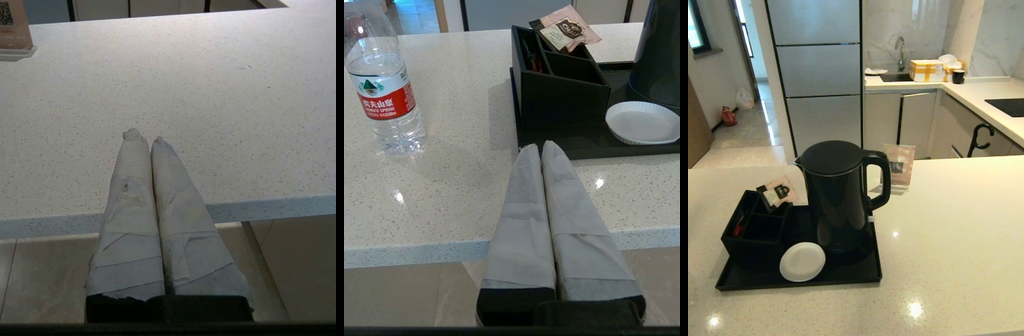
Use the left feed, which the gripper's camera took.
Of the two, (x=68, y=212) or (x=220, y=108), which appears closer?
(x=68, y=212)

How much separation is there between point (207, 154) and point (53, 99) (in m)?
0.262

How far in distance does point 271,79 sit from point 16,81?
43.8 centimetres

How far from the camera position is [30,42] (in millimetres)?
576

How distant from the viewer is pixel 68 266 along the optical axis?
1.239 meters

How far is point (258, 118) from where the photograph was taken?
1.473ft

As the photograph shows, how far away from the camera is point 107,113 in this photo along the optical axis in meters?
0.441

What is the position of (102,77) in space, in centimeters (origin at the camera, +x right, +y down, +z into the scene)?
(-11.8, -15.9, 51.8)

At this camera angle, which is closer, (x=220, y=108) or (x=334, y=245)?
(x=220, y=108)

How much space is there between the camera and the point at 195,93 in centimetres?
48.9

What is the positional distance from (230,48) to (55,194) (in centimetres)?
45.8

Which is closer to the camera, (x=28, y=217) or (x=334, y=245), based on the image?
(x=28, y=217)

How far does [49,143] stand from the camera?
38.9cm

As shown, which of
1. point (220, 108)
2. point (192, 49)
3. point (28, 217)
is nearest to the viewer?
point (28, 217)

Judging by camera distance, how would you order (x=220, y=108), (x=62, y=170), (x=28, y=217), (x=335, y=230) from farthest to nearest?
(x=335, y=230), (x=220, y=108), (x=62, y=170), (x=28, y=217)

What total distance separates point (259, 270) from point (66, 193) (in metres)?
1.123

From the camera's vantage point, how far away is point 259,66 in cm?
56.1

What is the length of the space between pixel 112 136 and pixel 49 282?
1.021 m

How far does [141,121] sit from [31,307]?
103.7 cm

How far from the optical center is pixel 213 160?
0.382 m

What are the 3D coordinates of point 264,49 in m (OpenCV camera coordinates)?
(0.181, -0.226, 0.608)

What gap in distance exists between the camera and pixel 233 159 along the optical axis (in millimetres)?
386

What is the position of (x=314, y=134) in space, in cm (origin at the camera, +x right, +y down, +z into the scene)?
(19.2, -4.5, 43.3)
